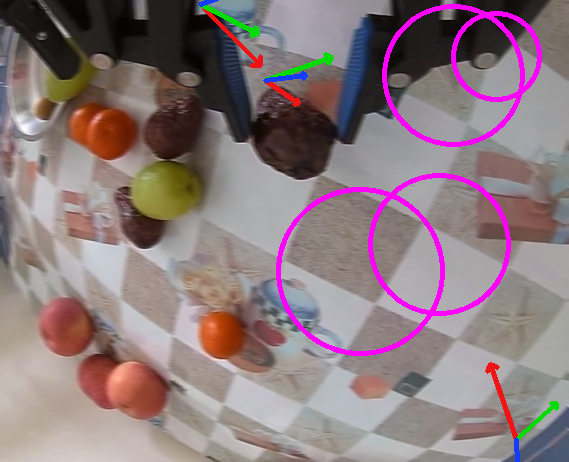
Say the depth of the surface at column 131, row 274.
24.6 cm
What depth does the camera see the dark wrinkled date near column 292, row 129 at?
10.4 cm
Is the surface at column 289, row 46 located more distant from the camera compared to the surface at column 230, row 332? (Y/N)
N
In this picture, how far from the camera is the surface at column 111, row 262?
25.2 cm
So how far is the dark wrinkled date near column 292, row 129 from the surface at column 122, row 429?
48.7 cm
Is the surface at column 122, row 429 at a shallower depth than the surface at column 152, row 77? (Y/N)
N
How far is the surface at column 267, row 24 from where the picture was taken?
14.7 cm
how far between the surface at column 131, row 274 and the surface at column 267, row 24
23.3 cm
